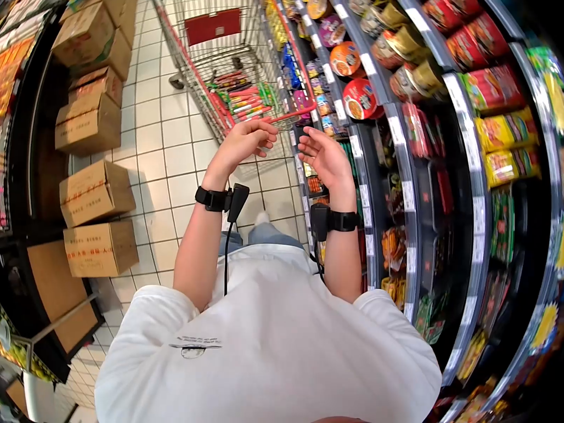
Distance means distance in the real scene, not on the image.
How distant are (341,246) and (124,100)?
1718 millimetres

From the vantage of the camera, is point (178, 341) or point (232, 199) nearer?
point (178, 341)

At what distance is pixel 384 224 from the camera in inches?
34.99

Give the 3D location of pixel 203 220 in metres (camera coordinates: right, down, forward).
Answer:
(-0.131, 0.016, 0.349)

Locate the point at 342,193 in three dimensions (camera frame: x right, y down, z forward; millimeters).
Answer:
(111, -32, 386)

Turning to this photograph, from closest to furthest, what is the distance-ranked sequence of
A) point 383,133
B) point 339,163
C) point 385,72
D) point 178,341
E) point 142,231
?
point 178,341 → point 339,163 → point 385,72 → point 383,133 → point 142,231

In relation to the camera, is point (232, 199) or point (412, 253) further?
point (412, 253)

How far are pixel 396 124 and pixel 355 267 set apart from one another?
521mm

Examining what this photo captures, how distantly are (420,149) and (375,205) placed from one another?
339mm

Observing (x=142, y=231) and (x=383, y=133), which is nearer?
(x=383, y=133)

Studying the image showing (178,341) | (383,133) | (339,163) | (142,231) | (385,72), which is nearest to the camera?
(178,341)

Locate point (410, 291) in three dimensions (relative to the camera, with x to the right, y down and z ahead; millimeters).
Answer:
(485, 291, 668)

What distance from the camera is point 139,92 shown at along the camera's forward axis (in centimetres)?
118.4

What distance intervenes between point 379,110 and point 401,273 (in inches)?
28.53

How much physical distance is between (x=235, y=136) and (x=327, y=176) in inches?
7.30

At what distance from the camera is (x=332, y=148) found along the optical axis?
0.378 meters

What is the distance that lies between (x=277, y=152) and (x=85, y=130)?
4.140 feet

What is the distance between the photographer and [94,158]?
1099 millimetres

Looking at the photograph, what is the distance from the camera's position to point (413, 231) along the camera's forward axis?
64.7cm

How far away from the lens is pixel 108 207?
0.878 m

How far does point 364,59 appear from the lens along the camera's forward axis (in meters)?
0.628

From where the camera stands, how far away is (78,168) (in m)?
1.040

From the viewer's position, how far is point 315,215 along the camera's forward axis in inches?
15.49
